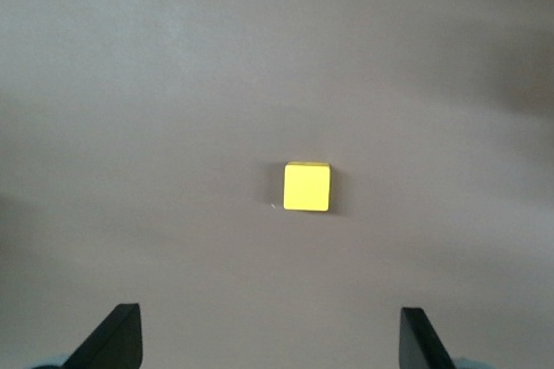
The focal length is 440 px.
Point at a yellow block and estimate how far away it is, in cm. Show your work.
Location: (307, 183)
Edges: (305, 210), (308, 162)
Apparent size = √((308 − 305)² + (210 − 162)²) = 48 px
Real size ≈ 5.3 cm
Depth = focal length × real size ÷ apparent size = 440 × 5.3 ÷ 48 = 48.6 cm
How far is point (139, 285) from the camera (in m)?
0.559
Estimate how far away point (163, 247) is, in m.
0.553
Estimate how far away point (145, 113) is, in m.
0.543
